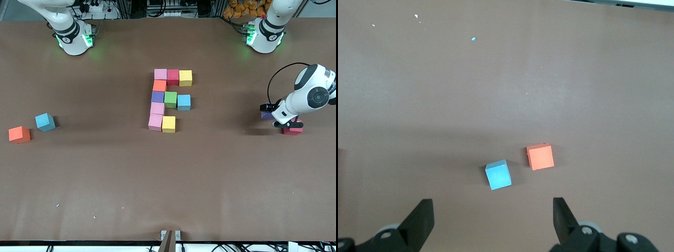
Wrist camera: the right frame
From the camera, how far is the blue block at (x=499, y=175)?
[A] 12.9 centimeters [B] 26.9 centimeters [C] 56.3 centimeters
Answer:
C
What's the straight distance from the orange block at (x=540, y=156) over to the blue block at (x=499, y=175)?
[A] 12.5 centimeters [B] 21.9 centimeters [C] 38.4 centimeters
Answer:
A
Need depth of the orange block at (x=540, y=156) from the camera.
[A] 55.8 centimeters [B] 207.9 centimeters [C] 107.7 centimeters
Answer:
A
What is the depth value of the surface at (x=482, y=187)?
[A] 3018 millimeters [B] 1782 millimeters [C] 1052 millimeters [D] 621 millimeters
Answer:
D
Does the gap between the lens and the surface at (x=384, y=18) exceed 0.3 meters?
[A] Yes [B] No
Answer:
A
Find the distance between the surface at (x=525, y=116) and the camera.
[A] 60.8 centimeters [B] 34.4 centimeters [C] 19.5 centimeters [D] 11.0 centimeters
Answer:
A
